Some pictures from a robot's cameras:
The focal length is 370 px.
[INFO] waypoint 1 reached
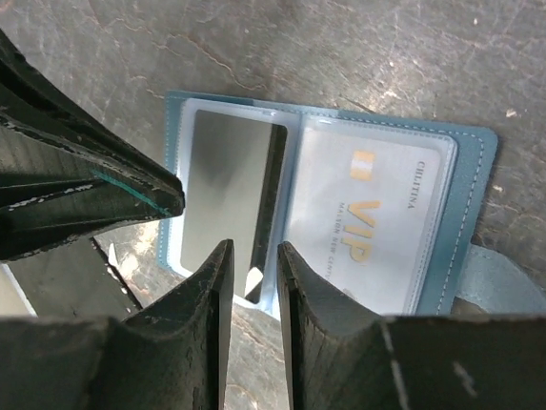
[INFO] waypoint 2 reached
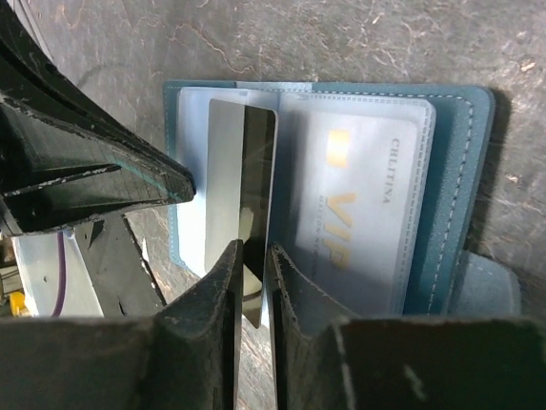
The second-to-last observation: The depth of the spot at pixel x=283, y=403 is 0.198 m.
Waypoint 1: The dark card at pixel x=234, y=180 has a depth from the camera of 0.177 m.
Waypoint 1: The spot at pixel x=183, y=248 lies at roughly 0.202 m from the camera.
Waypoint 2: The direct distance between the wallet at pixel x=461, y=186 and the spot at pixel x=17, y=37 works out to 0.176 m.
